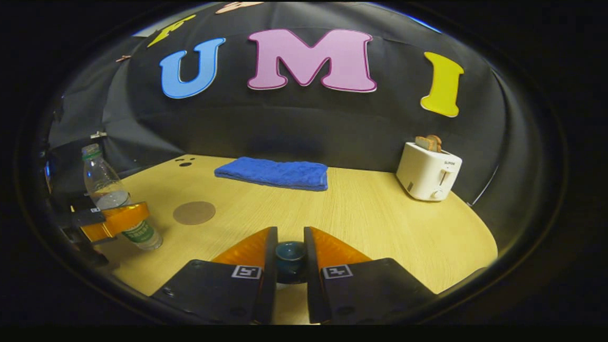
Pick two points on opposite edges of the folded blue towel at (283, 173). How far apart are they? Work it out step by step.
Actual span ~ 33.1 cm
Edge pixels: (218, 167), (327, 178)
Span in pixels = sqrt((327 - 218)**2 + (178 - 167)**2) = 110 px
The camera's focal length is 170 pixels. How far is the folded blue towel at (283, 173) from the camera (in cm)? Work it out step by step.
Distance from the camera = focal length * actual span / span in pixels = 170 * 33.1 / 110 = 51.2 cm
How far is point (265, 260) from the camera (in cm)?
8.5
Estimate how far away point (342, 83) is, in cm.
41.8
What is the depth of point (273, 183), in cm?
44.9
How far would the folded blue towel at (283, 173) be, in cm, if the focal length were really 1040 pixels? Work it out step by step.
Distance from the camera = focal length * actual span / span in pixels = 1040 * 33.1 / 110 = 312.9 cm
